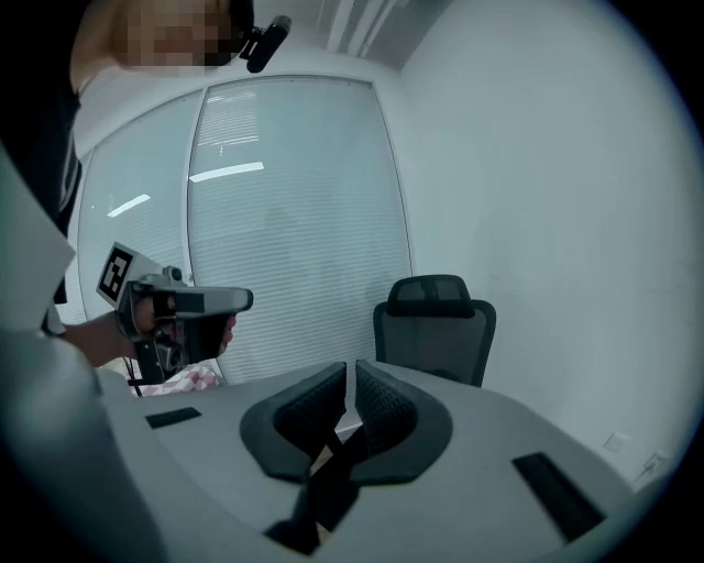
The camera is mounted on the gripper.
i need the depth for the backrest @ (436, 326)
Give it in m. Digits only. 0.645
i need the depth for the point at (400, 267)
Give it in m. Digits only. 0.928
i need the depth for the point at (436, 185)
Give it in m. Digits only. 0.799
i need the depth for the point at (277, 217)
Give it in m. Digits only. 0.712
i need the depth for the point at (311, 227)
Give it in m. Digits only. 0.764
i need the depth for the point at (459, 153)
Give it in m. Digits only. 0.673
